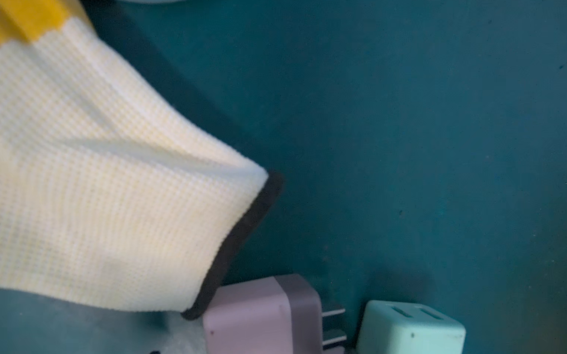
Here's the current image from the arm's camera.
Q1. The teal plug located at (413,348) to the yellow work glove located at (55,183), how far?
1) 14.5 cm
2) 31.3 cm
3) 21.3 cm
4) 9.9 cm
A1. 1) 14.5 cm

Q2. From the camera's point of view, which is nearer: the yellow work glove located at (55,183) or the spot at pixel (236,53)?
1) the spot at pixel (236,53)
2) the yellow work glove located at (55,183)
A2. 2) the yellow work glove located at (55,183)

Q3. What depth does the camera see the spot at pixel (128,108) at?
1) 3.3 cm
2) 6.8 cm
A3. 2) 6.8 cm

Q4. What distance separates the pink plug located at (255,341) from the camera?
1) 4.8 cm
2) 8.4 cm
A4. 2) 8.4 cm

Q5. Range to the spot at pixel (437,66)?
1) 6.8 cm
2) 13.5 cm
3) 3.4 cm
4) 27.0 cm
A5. 2) 13.5 cm

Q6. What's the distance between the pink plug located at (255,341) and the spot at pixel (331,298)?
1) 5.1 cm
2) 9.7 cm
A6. 1) 5.1 cm

